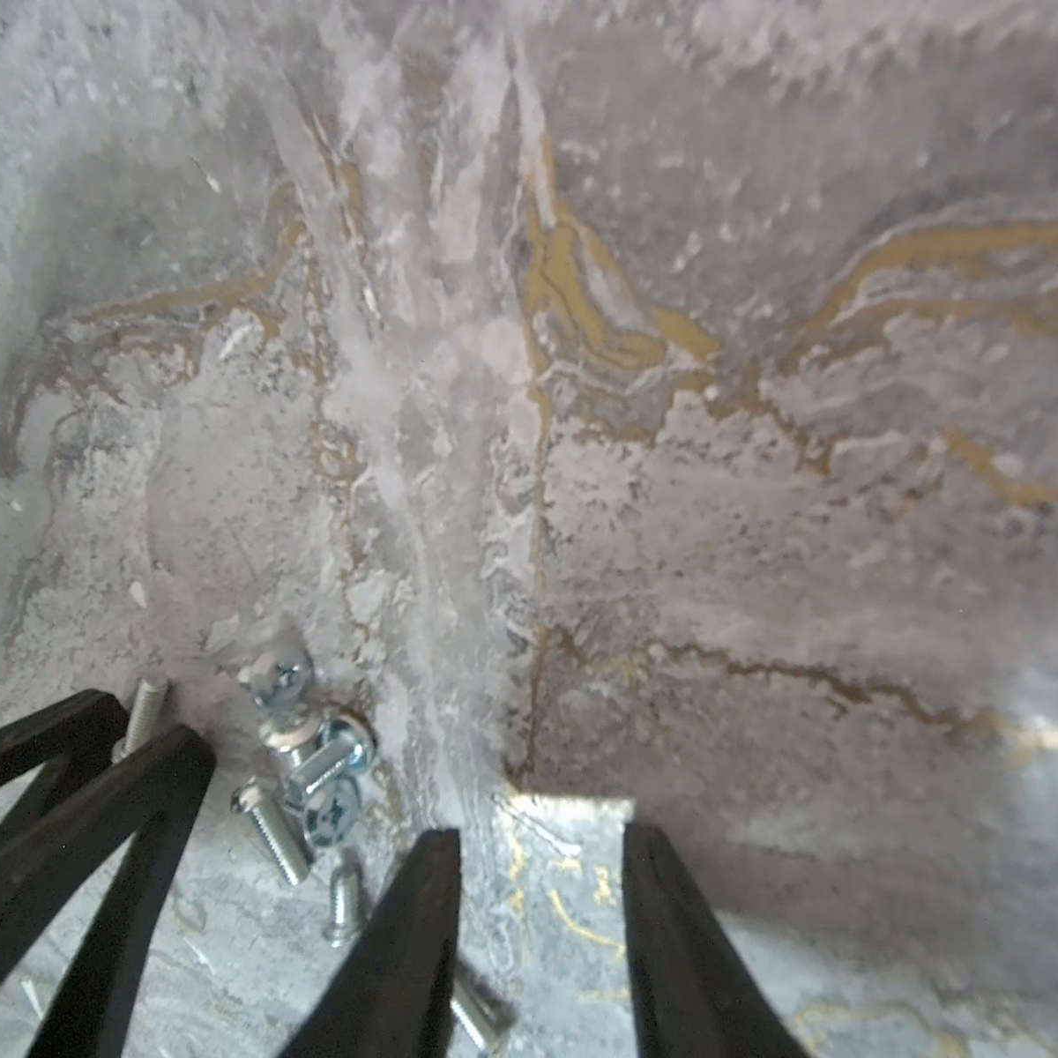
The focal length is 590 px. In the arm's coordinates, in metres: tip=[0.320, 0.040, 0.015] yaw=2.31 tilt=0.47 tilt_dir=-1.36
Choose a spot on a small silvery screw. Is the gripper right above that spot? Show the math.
Small silvery screw: pixel (254, 802)
Going straight down, the gripper lands at: (567, 826)
Offset right in the image ≈ -0.073 m
Offset up in the image ≈ -0.016 m, after correcting for the viewing angle (in raw pixels, the point is above the landing spot)
Image right, in the arm's axes = (cos(yaw), sin(yaw)) = (cos(2.31), sin(2.31)) = (-0.674, 0.739)
Image up, in the arm's axes = (-sin(yaw), cos(yaw)) = (-0.739, -0.674)
Move = offset right × image right + offset up × image up = -0.073 × (-0.674, 0.739) + (-0.016) × (-0.739, -0.674) = (0.061, -0.043) m
Target = tip + move = (0.320, 0.040) + (0.061, -0.043) = (0.381, -0.003) m
Length of the move = √(0.061² + (-0.043)²) = 0.075 m
Lined up (within 0.02 m)? 0.075 ≥ 0.02, so no
